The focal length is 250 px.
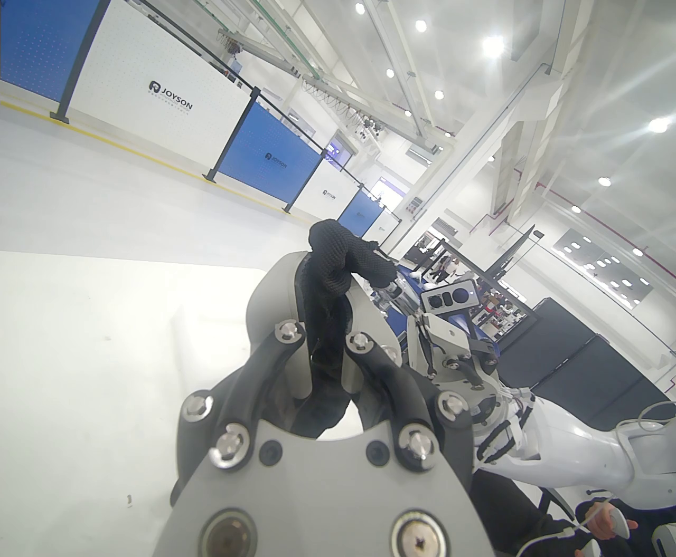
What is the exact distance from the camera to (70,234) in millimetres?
1247

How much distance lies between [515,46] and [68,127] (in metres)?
4.78

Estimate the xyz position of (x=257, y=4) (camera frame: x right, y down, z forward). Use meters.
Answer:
(-1.143, -4.441, 3.738)

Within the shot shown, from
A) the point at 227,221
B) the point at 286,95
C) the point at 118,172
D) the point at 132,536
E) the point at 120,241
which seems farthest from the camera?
the point at 286,95

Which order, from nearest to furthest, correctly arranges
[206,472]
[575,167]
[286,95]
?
[206,472], [575,167], [286,95]

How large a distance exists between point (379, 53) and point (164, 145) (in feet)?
13.31

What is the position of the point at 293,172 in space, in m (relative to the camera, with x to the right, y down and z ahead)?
(-0.534, -1.667, 3.906)

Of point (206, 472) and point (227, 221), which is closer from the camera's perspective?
point (206, 472)

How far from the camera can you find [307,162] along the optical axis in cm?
392.4

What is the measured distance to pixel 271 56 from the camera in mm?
4550

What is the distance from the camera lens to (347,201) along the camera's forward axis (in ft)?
17.05

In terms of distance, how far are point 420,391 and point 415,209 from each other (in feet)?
16.43

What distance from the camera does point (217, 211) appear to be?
8.780 ft

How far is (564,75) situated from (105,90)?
4.76 metres

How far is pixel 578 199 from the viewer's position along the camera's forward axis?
467.8 centimetres

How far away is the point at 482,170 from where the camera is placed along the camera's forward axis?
18.635 feet

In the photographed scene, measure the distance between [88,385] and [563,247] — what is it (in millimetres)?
7382

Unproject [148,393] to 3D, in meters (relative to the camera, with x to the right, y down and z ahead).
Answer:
(-0.238, 0.151, 0.324)

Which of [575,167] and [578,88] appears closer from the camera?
[578,88]

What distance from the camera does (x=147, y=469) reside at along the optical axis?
10.18 inches

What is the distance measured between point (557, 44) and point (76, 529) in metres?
4.25

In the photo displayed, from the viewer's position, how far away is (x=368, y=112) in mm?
5365

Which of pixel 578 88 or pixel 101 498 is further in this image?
pixel 578 88
